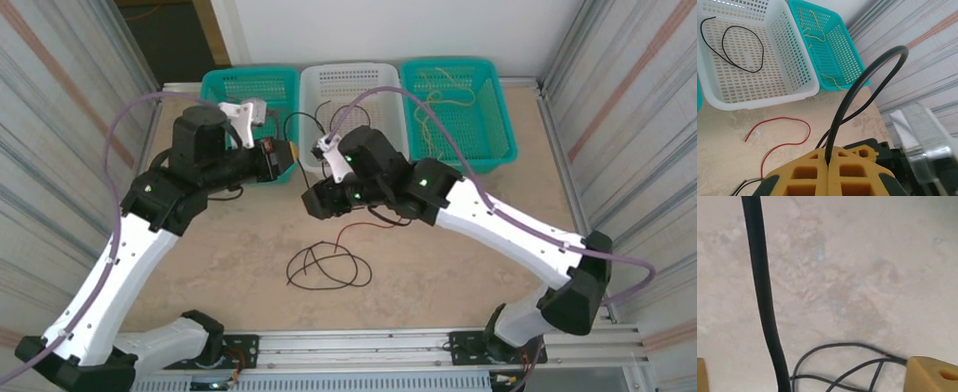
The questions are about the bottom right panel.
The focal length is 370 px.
shallower of pixel 956,344 and pixel 799,198 ... Pixel 956,344
pixel 825,324 → pixel 799,198 length ... 0.15 metres
range to pixel 738,311 ... 0.42 metres
